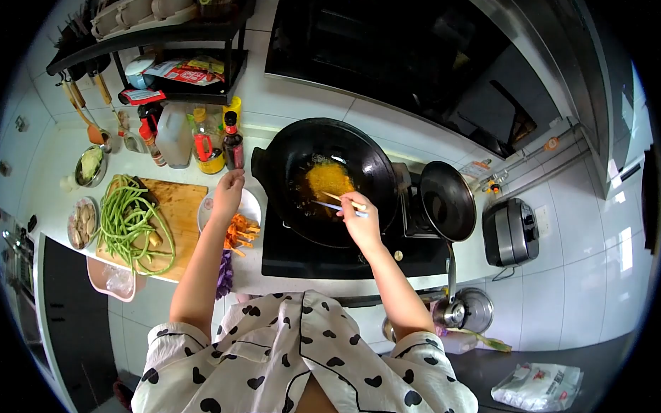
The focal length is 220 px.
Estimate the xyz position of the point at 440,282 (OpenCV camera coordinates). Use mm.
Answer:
(445, 307, 758)

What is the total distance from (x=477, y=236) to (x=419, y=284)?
0.481m

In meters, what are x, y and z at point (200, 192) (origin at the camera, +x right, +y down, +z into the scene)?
(-0.394, -0.040, 0.575)

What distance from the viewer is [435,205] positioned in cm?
77.3

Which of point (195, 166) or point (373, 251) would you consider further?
point (195, 166)

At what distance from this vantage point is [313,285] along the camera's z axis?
2.019 feet

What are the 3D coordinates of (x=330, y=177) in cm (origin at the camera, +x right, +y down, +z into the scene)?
(-0.1, -8.6, 63.5)

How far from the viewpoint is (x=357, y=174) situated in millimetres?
661

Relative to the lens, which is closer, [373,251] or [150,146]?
[373,251]

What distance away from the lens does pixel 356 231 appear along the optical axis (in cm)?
40.5

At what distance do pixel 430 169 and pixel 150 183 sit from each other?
1.016 metres

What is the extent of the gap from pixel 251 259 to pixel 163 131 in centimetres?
43.4

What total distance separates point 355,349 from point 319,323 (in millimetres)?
98

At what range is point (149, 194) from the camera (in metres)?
0.488

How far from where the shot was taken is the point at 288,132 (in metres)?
0.532

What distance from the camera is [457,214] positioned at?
30.55 inches

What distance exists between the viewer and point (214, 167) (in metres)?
0.596

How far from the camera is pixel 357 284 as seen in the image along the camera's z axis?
0.666 meters

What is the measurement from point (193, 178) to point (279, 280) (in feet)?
1.377

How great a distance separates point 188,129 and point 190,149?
0.067 metres

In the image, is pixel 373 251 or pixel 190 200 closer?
pixel 373 251
